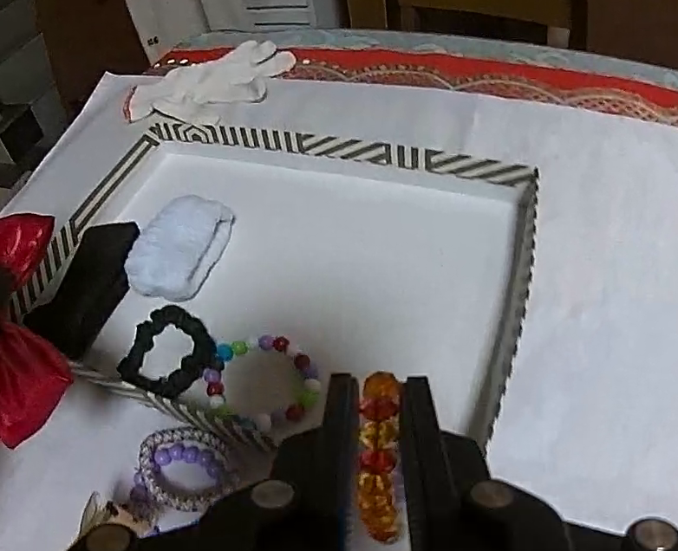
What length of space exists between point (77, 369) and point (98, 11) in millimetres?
984

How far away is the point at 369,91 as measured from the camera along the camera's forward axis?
493 millimetres

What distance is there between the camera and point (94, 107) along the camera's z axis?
1.864ft

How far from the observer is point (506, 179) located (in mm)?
354

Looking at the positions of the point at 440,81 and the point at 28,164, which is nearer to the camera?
the point at 440,81

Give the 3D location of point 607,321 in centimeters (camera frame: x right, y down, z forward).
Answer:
(16.6, 3.0, 30.0)

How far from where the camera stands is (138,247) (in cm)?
34.0

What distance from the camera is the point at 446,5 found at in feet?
2.956

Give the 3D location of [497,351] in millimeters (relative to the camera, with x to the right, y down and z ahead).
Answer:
(91, 45, 296)

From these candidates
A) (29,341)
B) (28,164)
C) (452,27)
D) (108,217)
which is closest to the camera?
(29,341)

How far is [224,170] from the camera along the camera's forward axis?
43.5cm

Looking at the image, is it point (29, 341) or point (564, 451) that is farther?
point (564, 451)

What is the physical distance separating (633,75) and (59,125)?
236.9 cm

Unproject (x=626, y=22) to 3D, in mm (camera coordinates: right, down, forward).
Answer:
(471, -418, 711)

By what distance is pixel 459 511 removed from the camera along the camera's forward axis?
0.076 metres

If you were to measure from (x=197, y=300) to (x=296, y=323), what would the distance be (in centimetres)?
7.4

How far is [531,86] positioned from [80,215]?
427mm

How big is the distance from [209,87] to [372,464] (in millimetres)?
498

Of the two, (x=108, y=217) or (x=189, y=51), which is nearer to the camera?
(x=108, y=217)

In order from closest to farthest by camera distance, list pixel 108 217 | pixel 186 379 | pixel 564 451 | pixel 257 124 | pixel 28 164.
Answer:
1. pixel 564 451
2. pixel 186 379
3. pixel 108 217
4. pixel 257 124
5. pixel 28 164

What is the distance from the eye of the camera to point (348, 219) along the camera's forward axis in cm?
37.9

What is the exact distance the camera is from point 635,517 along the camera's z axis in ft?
0.728

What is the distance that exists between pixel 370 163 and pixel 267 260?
0.350 ft
